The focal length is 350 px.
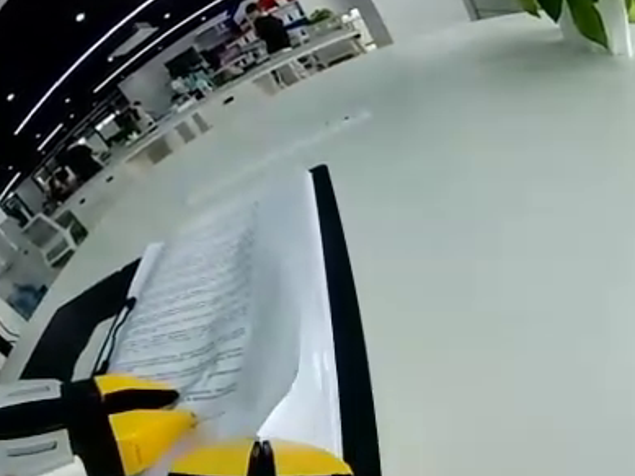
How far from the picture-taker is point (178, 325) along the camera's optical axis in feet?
0.75

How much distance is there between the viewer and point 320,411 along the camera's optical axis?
0.13m

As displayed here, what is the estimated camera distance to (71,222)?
264.3 centimetres

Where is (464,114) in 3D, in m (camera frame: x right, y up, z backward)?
(0.156, 0.131, -0.322)

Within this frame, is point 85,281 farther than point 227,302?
Yes

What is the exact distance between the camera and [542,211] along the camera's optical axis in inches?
7.02

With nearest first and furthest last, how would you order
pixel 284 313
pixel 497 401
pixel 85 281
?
1. pixel 497 401
2. pixel 284 313
3. pixel 85 281

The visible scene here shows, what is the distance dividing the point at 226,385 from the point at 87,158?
4.91 meters

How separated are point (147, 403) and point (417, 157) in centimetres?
27.8

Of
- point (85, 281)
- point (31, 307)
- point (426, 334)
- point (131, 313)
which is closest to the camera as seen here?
point (426, 334)

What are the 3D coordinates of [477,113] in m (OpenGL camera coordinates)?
(0.168, 0.132, -0.313)

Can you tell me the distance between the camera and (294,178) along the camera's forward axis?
0.36 meters

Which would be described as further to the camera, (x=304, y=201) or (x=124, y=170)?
(x=124, y=170)

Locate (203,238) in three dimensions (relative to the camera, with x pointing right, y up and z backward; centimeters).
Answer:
(-11.1, 0.1, -32.5)

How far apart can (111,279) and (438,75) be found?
0.56 meters

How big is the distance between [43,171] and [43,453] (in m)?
5.72

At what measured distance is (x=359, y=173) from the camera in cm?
31.0

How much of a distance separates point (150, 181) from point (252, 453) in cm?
88.7

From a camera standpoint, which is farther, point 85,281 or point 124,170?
point 124,170

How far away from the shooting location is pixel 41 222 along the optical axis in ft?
7.97

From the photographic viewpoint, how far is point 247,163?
502 mm

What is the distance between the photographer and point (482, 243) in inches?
7.14
